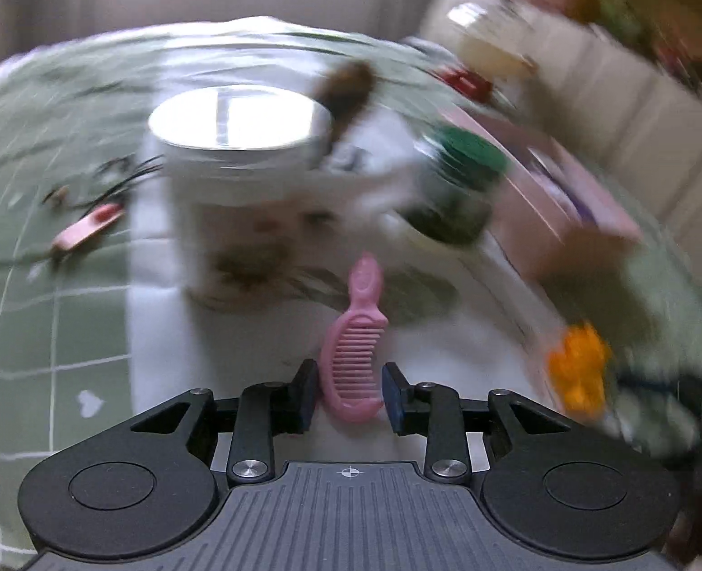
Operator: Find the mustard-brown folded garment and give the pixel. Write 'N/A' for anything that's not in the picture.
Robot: N/A
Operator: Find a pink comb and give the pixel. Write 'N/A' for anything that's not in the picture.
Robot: (x=355, y=347)
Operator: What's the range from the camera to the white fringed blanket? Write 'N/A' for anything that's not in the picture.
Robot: N/A
